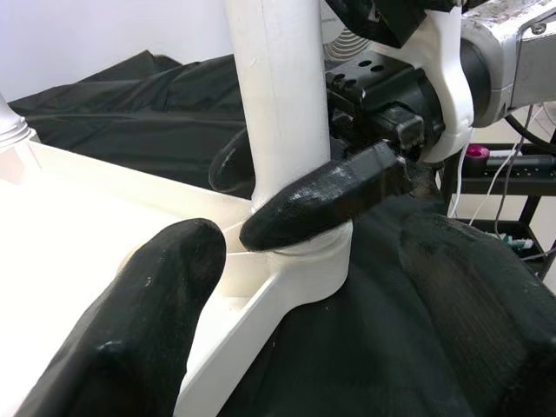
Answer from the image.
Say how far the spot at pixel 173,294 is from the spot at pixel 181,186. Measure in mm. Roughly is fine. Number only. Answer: 176
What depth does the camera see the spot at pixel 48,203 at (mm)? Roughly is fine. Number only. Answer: 307
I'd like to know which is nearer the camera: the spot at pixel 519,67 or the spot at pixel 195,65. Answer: spot at pixel 519,67
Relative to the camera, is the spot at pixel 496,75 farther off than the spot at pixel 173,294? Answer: yes
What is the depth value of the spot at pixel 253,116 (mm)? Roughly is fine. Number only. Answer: 147
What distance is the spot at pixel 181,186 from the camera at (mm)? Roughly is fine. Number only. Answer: 234
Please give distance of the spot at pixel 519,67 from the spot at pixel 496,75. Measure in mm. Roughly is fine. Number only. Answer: 12
